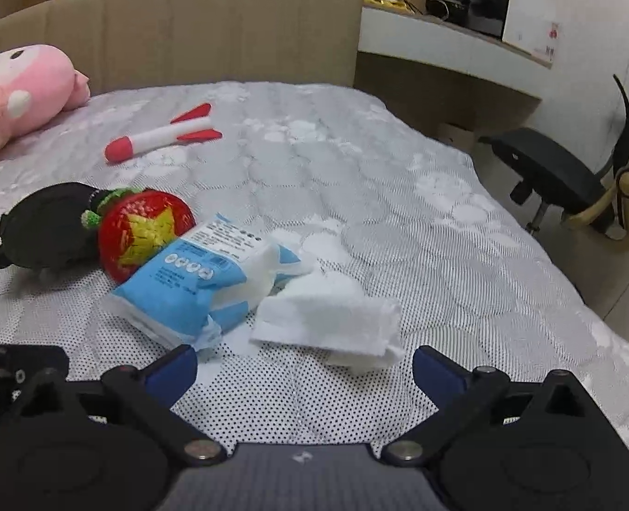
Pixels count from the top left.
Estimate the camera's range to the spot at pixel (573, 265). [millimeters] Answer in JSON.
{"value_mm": 1058}
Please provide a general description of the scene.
The photo shows several items lying on a pale quilted cover, including a blue and white packet, a white sheet of soft material, a red rounded object with a yellow star, and a red and white rocket-shaped object. A pink plush toy is partly visible at the left, and a black chair stands in the background at the right. Dark gripper parts with blue pads appear along the bottom edge.
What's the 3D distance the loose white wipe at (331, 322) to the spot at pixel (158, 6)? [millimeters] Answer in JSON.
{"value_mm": 960}
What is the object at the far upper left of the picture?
It is a pink plush toy that is only partly in view.
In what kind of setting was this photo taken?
The photo appears to have been taken indoors, in a bedroom.
